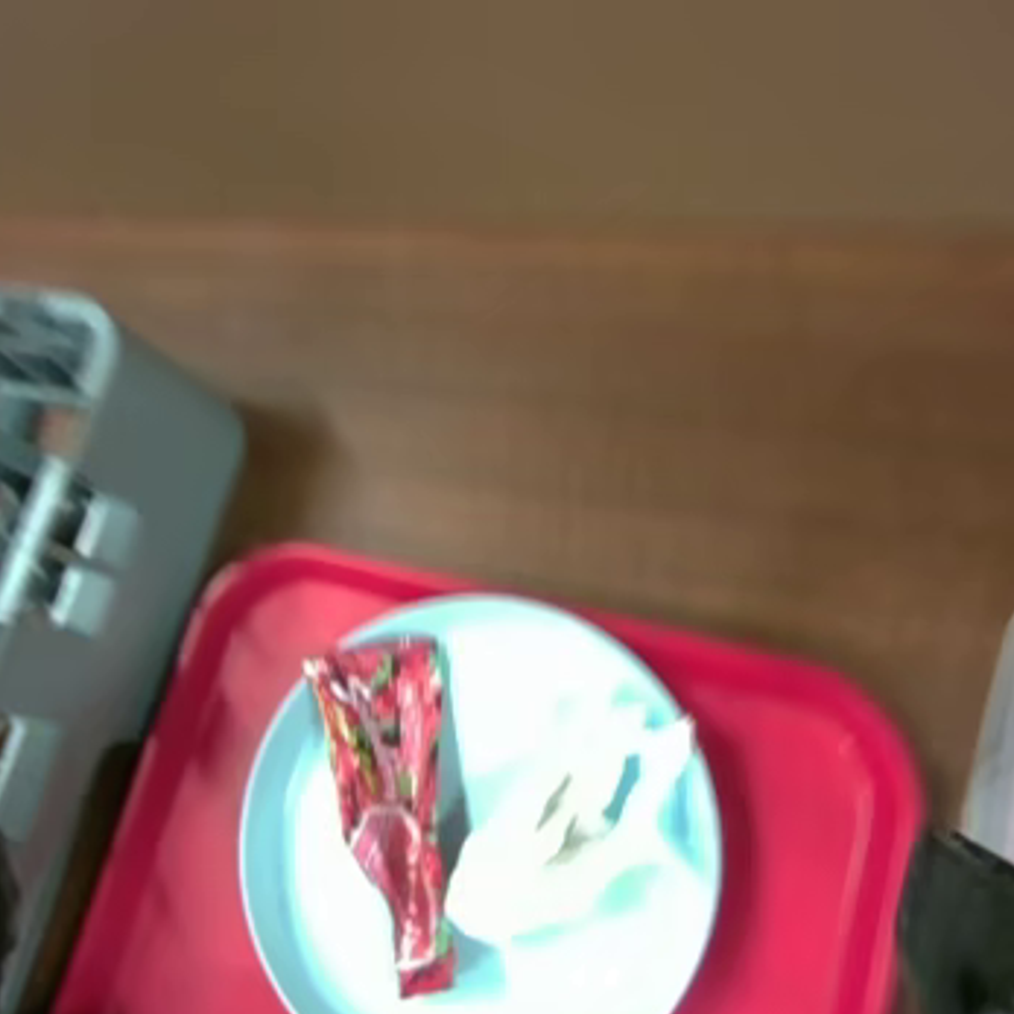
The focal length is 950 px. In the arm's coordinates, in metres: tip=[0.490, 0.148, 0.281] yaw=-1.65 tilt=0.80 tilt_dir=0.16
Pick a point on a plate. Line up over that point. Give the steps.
Plate: pixel (585, 989)
Going straight down, the gripper lands at: (636, 866)
Offset right in the picture: about -0.021 m
Offset up in the picture: about -0.042 m
Picture right, in the arm's axes = (cos(yaw), sin(yaw)) = (cos(-1.65), sin(-1.65)) = (-0.079, -0.997)
Picture up, in the arm's axes = (-sin(yaw), cos(yaw)) = (0.997, -0.079)
Move = offset right * picture right + offset up * picture up = -0.021 * (-0.079, -0.997) + (-0.042) * (0.997, -0.079) = (-0.040, 0.024) m
Target = tip + move = (0.490, 0.148) + (-0.040, 0.024) = (0.450, 0.172) m
Distance to move = sqrt((-0.040)^2 + 0.024^2) = 0.047 m
Lined up before moving (within 0.02 m)? 0.047 >= 0.02, so no
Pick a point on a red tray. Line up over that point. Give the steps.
Red tray: pixel (805, 755)
Going straight down, the gripper lands at: (636, 866)
Offset right in the picture: about 0.063 m
Offset up in the picture: about 0.039 m
Picture right, in the arm's axes = (cos(yaw), sin(yaw)) = (cos(-1.65), sin(-1.65)) = (-0.079, -0.997)
Picture up, in the arm's axes = (-sin(yaw), cos(yaw)) = (0.997, -0.079)
Move = offset right * picture right + offset up * picture up = 0.063 * (-0.079, -0.997) + 0.039 * (0.997, -0.079) = (0.034, -0.066) m
Target = tip + move = (0.490, 0.148) + (0.034, -0.066) = (0.524, 0.082) m
Distance to move = sqrt(0.034^2 + (-0.066)^2) = 0.074 m
Lined up before moving (within 0.02 m)? 0.074 >= 0.02, so no
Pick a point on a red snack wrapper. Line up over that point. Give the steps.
Red snack wrapper: pixel (378, 685)
Going straight down, the gripper lands at: (636, 866)
Offset right in the picture: about -0.100 m
Offset up in the picture: about 0.069 m
Picture right, in the arm's axes = (cos(yaw), sin(yaw)) = (cos(-1.65), sin(-1.65)) = (-0.079, -0.997)
Picture up, in the arm's axes = (-sin(yaw), cos(yaw)) = (0.997, -0.079)
Move = offset right * picture right + offset up * picture up = -0.100 * (-0.079, -0.997) + 0.069 * (0.997, -0.079) = (0.077, 0.094) m
Target = tip + move = (0.490, 0.148) + (0.077, 0.094) = (0.567, 0.242) m
Distance to move = sqrt(0.077^2 + 0.094^2) = 0.122 m
Lined up before moving (within 0.02 m)? 0.122 >= 0.02, so no
